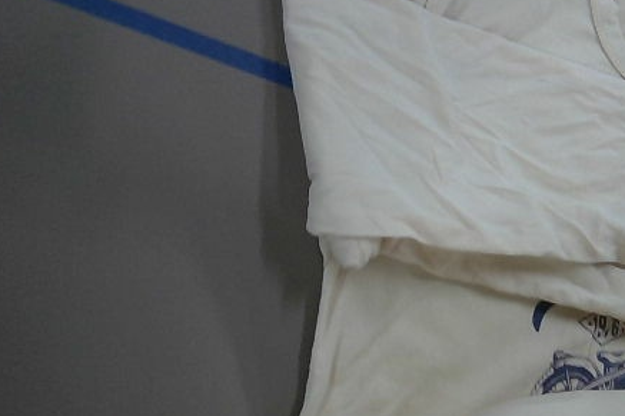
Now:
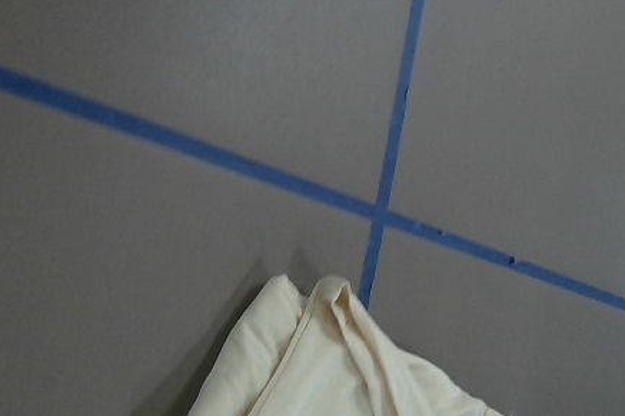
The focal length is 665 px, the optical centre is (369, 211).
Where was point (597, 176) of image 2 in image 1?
out of view
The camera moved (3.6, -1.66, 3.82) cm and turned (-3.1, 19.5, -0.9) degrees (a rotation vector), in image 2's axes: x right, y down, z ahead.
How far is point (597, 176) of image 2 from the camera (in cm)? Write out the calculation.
In image 1: out of view, so can't triangulate
Depth by eye ~ 55.6 cm
